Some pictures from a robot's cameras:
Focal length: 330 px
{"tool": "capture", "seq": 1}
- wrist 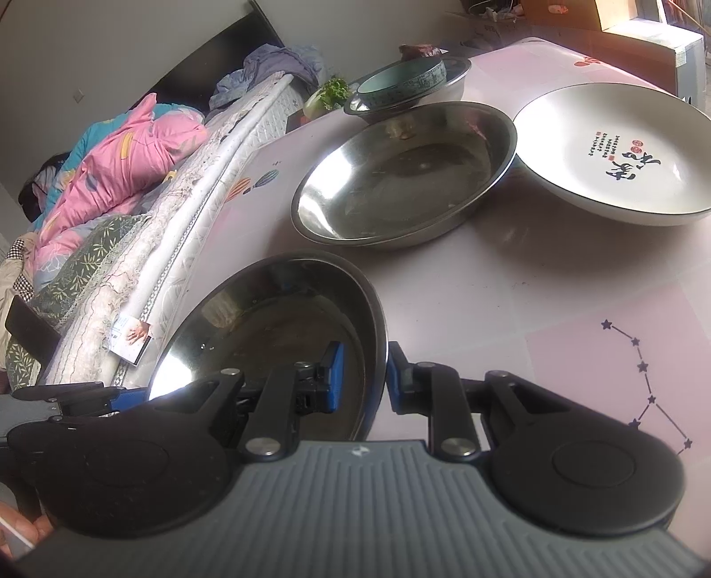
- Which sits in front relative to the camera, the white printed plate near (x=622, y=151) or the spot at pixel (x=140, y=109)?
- the white printed plate near (x=622, y=151)
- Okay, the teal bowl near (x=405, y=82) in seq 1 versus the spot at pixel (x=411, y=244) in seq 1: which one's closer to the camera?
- the spot at pixel (x=411, y=244) in seq 1
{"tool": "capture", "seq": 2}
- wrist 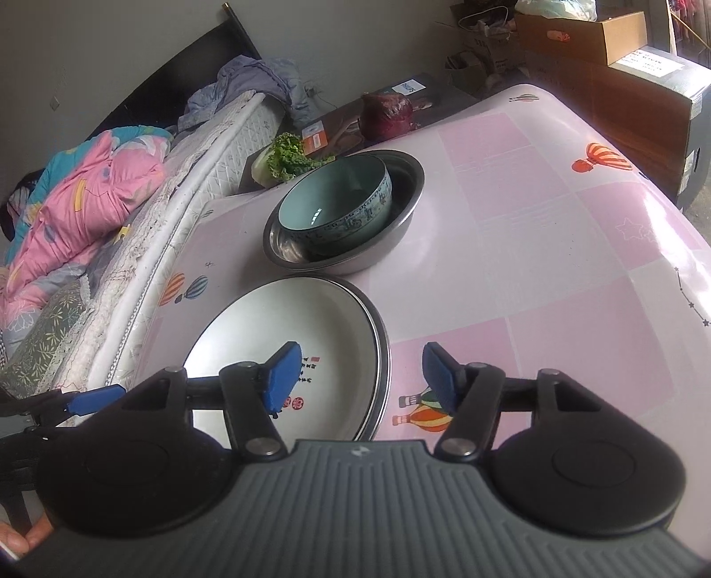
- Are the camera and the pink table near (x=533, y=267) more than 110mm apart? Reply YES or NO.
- YES
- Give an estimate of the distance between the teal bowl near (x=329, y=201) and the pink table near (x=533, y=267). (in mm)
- 219mm
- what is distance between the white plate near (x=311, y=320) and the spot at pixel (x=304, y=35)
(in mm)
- 1749mm
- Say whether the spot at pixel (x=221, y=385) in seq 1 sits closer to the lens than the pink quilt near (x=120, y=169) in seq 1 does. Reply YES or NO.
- YES
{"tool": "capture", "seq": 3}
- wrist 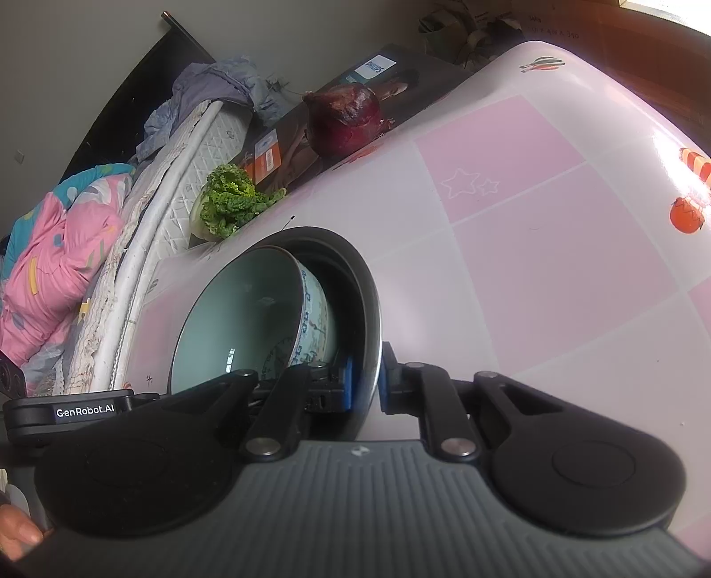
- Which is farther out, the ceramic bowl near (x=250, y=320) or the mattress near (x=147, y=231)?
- the mattress
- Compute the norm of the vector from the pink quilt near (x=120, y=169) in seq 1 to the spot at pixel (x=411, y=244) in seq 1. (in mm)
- 874mm
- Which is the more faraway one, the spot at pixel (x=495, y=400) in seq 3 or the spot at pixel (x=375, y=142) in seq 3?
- the spot at pixel (x=375, y=142) in seq 3
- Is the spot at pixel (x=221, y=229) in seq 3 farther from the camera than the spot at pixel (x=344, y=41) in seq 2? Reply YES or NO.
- NO
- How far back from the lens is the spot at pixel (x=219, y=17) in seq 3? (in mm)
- 1112mm
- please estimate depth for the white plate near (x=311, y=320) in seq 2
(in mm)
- 257mm
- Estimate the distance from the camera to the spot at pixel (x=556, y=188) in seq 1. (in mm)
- 164mm
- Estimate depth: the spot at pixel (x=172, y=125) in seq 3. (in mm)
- 1035mm
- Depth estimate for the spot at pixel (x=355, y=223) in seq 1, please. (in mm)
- 283mm
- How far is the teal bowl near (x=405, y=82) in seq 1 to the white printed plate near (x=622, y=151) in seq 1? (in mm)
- 235mm
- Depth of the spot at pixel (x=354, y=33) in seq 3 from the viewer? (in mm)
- 1290mm
